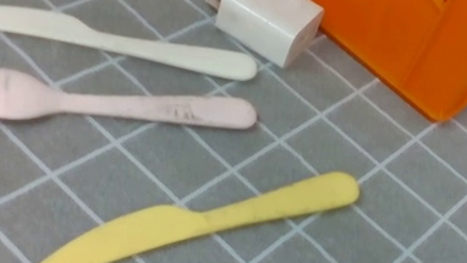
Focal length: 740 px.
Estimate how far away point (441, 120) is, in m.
0.480
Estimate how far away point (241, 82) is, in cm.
45.1
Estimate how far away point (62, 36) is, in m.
0.426
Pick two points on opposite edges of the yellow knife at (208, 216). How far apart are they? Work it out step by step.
Real size ≈ 17.3 cm
Endpoints: (43, 261), (353, 178)
Size in the image = √((353 − 43)² + (261 − 178)²) = 321 px
